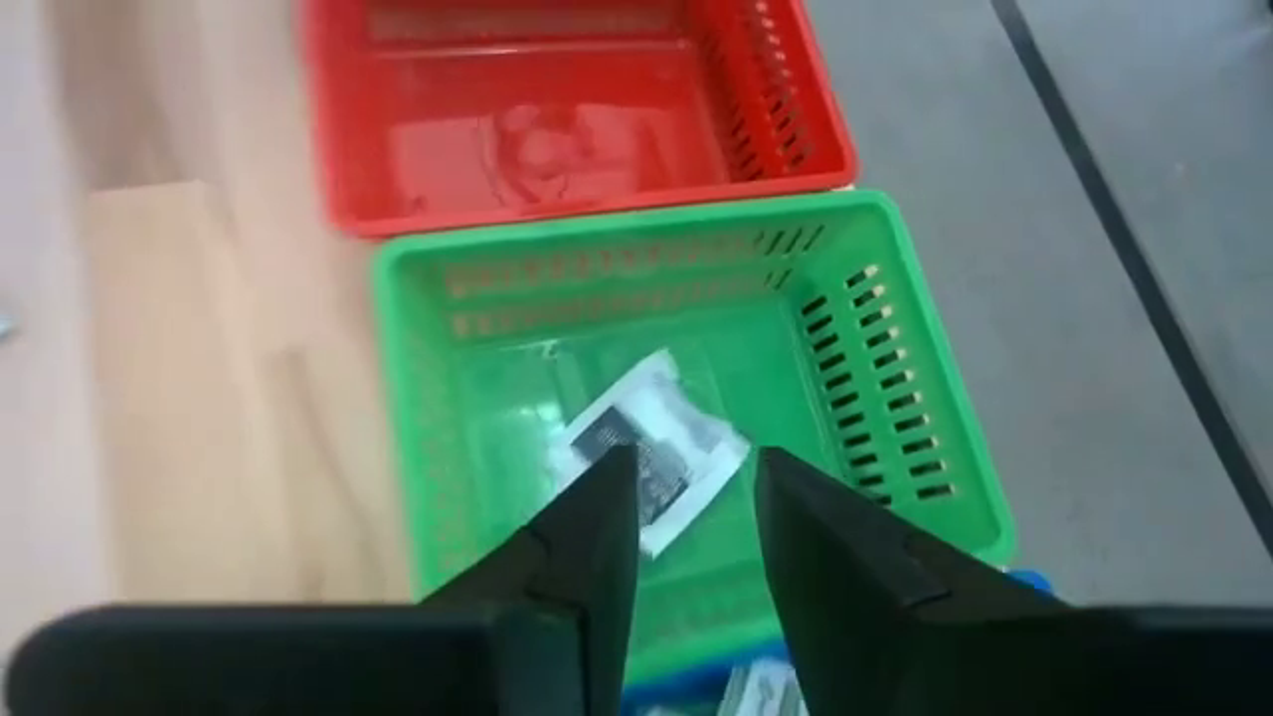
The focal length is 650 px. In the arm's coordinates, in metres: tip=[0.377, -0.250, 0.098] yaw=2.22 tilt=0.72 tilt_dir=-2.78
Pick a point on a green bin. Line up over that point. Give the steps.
Green bin: pixel (874, 358)
Where the gripper would land: (591, 520)
Offset right in the image ≈ 0.084 m
Offset up in the image ≈ 0.050 m
Image right, in the arm's axes = (cos(yaw), sin(yaw)) = (cos(2.22), sin(2.22)) = (-0.605, 0.797)
Image up, in the arm's axes = (-sin(yaw), cos(yaw)) = (-0.797, -0.605)
Move = offset right * image right + offset up * image up = 0.084 * (-0.605, 0.797) + 0.050 * (-0.797, -0.605) = (-0.091, 0.037) m
Goal = tip + move = (0.377, -0.250) + (-0.091, 0.037) = (0.286, -0.213) m
Length of the move = sqrt((-0.091)^2 + 0.037^2) = 0.098 m
Lined up to begin with (within 0.02 m)? 0.098 >= 0.02, so no
